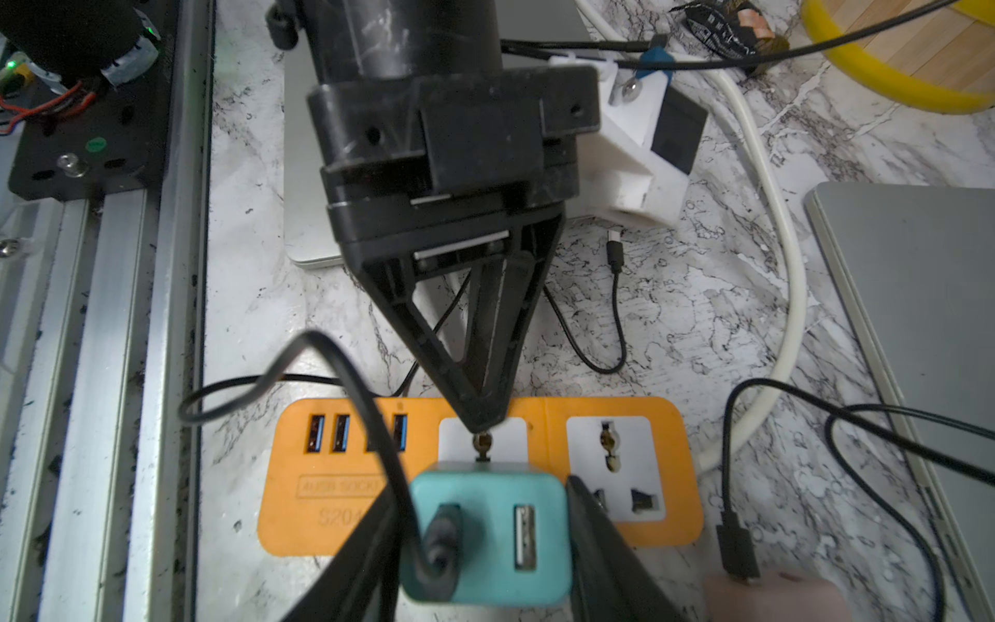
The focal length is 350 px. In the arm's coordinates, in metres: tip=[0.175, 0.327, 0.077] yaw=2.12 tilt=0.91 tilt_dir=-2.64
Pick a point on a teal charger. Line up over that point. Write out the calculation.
Teal charger: pixel (485, 532)
Where the gripper would land: (489, 502)
Offset right in the image ≈ -0.002 m
Offset up in the image ≈ -0.005 m
Image right, in the arm's axes = (cos(yaw), sin(yaw)) = (cos(2.12), sin(2.12)) = (-0.522, 0.853)
Image up, in the arm's axes = (-sin(yaw), cos(yaw)) = (-0.853, -0.522)
Move = offset right * image right + offset up * image up = -0.002 * (-0.522, 0.853) + (-0.005) * (-0.853, -0.522) = (0.005, 0.001) m
Target = tip + move = (0.175, 0.327) + (0.005, 0.001) = (0.180, 0.328) m
Length of the move = sqrt(0.005^2 + 0.001^2) = 0.005 m
Lined up to begin with (within 0.02 m)? 0.005 < 0.02, so yes
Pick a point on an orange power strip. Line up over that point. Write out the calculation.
Orange power strip: pixel (281, 485)
Where the gripper would land: (489, 502)
Offset right in the image ≈ -0.071 m
Offset up in the image ≈ 0.004 m
Image right, in the arm's axes = (cos(yaw), sin(yaw)) = (cos(2.12), sin(2.12)) = (-0.522, 0.853)
Image up, in the arm's axes = (-sin(yaw), cos(yaw)) = (-0.853, -0.522)
Move = offset right * image right + offset up * image up = -0.071 * (-0.522, 0.853) + 0.004 * (-0.853, -0.522) = (0.034, -0.063) m
Target = tip + move = (0.175, 0.327) + (0.034, -0.063) = (0.209, 0.264) m
Length of the move = sqrt(0.034^2 + (-0.063)^2) = 0.072 m
Lined up to begin with (within 0.02 m)? 0.072 >= 0.02, so no
